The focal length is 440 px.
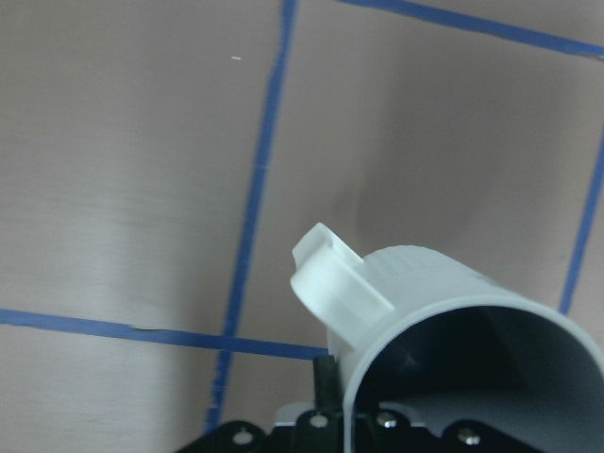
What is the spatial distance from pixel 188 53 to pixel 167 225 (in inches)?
4.16

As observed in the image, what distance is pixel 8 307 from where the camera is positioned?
0.27 metres

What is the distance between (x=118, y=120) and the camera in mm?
264

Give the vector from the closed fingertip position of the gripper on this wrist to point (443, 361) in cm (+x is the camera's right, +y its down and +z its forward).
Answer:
(5.4, 0.7, 4.9)

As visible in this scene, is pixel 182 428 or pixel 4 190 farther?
pixel 182 428

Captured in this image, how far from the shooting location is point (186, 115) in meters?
0.27

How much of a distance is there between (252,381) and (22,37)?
25.4 centimetres

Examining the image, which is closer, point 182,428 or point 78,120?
point 78,120

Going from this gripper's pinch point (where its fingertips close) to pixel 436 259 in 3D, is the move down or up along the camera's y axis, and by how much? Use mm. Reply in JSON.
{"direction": "up", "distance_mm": 43}

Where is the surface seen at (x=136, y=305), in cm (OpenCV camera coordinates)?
(-10.8, 5.1, 27.8)

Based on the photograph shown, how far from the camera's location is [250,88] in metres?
0.27

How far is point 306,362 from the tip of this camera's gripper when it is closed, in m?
0.14

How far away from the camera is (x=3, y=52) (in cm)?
25.1

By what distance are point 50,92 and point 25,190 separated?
6.0 centimetres

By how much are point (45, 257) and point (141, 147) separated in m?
0.09

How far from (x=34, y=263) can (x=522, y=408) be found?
0.27 m

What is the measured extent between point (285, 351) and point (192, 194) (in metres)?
0.12

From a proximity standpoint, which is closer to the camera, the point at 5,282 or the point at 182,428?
the point at 5,282

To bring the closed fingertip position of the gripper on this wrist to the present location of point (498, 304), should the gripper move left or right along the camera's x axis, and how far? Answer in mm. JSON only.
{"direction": "right", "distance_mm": 47}

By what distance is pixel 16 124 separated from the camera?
0.26 meters

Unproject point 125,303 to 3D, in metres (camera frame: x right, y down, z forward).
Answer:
(-0.115, 0.049, 0.277)

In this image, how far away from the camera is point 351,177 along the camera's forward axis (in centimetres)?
28.5

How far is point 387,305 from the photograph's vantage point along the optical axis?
5.24 inches

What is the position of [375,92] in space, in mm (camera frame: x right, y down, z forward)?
(44, -85, 280)

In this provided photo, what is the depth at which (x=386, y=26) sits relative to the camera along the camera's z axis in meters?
0.28
